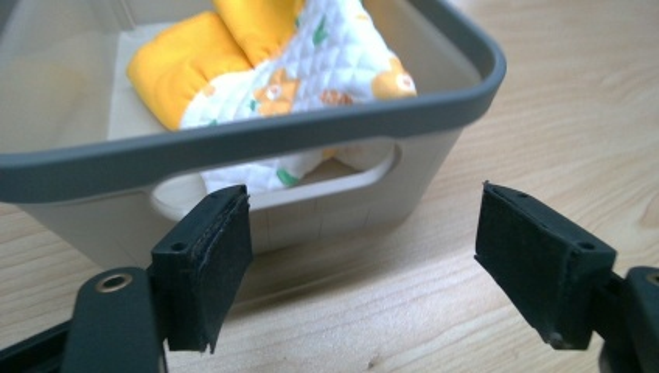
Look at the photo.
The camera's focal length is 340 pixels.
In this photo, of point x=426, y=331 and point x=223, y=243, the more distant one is point x=426, y=331.
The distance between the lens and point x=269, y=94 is 7.1 inches.
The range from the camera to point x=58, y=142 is 5.9 inches.
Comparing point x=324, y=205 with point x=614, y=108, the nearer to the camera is point x=324, y=205.
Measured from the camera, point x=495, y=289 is 6.6 inches away.
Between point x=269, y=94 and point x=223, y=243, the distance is 4.7 inches.
